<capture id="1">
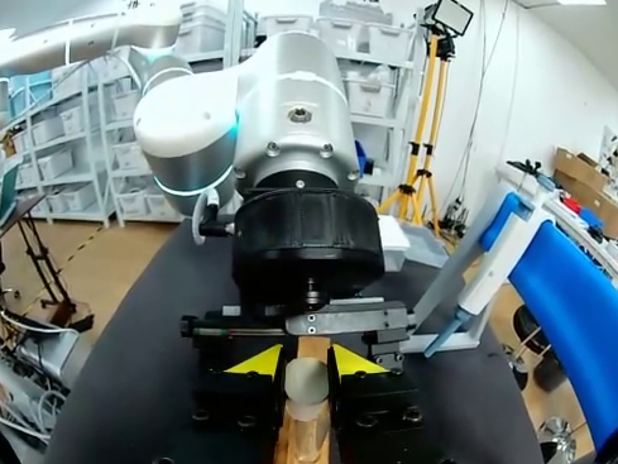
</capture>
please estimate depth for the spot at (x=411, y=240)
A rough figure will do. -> 2 ft
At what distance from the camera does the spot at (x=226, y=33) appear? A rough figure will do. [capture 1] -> 4 ft
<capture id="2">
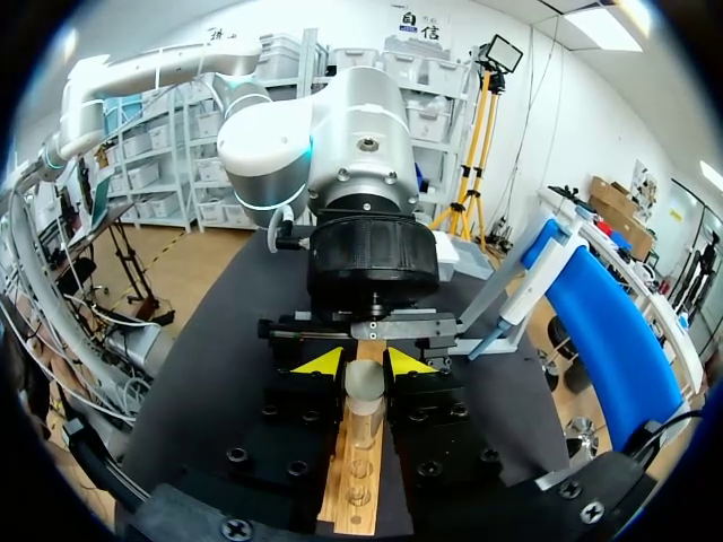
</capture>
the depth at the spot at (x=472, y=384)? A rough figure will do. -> 1 ft
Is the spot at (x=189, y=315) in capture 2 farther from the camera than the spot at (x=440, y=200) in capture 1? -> no
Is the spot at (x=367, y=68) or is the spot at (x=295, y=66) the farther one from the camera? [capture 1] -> the spot at (x=367, y=68)
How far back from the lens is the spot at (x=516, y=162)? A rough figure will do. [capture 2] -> 6 ft
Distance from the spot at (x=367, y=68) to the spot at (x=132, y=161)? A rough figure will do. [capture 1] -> 6 ft
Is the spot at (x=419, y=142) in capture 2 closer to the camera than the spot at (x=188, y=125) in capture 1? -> no
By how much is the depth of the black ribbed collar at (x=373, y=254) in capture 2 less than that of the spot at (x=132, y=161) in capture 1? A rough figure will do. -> 5 ft
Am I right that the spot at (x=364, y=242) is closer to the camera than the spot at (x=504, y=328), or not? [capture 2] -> yes
